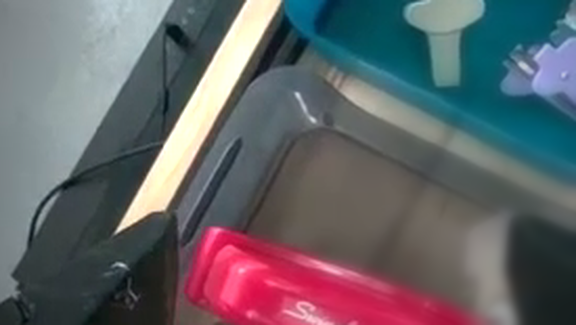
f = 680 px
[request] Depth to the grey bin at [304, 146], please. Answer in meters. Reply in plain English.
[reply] The camera is 0.370 m from the grey bin at [304, 146].
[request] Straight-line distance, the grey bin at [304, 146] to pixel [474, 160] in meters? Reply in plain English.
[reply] Estimated: 0.090 m.
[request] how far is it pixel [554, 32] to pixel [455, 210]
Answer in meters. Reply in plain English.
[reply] It comes to 0.106 m.
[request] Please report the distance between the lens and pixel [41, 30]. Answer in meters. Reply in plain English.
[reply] Depth: 1.393 m.
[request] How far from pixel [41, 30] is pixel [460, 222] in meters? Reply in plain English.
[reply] Straight line: 1.240 m.
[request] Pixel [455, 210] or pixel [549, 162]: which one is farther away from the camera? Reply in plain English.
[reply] I'd go with pixel [455, 210].
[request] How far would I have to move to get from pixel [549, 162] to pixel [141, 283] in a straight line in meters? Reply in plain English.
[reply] The distance is about 0.250 m.
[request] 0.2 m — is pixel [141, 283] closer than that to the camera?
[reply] yes
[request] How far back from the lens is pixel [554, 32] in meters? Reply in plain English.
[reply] I'd estimate 0.351 m.
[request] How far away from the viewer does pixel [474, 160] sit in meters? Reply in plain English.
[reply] 0.354 m, roughly.
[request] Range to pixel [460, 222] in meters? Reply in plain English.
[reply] Looks like 0.353 m.
